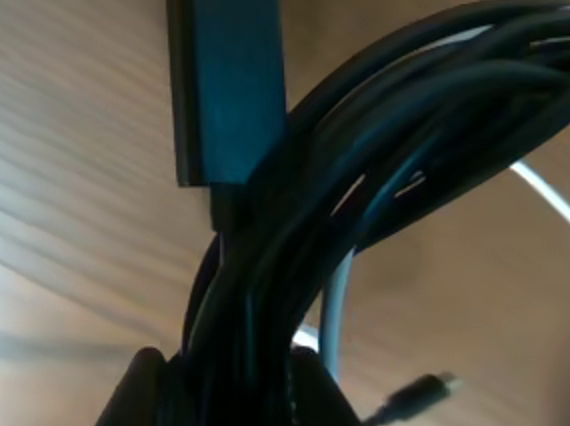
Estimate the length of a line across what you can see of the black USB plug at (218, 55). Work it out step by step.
Actual span ~ 1.7 cm
Edges: (171, 59), (281, 52)
Apparent span = sqrt((281 - 171)**2 + (59 - 52)**2) = 110 px
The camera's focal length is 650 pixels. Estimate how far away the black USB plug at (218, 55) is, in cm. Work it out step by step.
Depth = focal length * actual span / apparent span = 650 * 1.7 / 110 = 10.0 cm
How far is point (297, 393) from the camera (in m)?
0.080
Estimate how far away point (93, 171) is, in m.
0.215
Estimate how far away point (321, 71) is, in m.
0.228
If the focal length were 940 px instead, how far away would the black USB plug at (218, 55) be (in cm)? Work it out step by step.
Depth = focal length * actual span / apparent span = 940 * 1.7 / 110 = 14.5 cm
